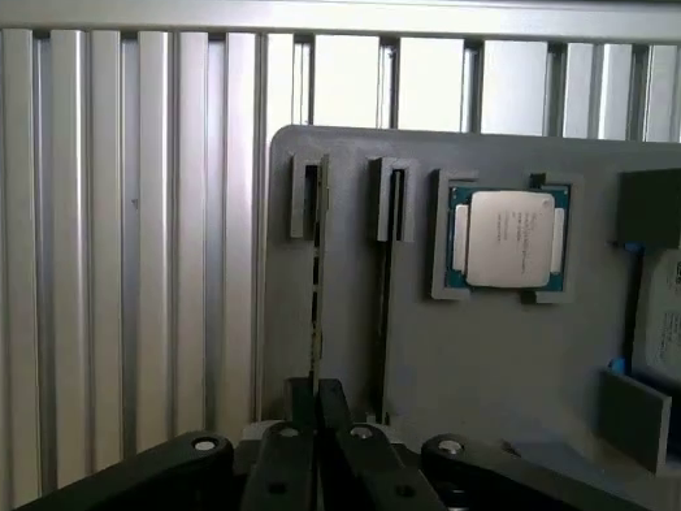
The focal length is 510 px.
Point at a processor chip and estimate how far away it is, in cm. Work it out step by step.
Position in the image: (512, 237)
Edge pixels: (509, 288), (514, 192)
Size in pixels = √((514 − 509)² + (288 − 192)²) = 96 px
Actual size ≈ 4.2 cm
Distance = focal length × actual size ÷ size in pixels = 510 × 4.2 ÷ 96 = 22.3 cm
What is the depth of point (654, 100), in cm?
24.1
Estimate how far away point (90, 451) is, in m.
0.246
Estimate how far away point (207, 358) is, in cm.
24.5
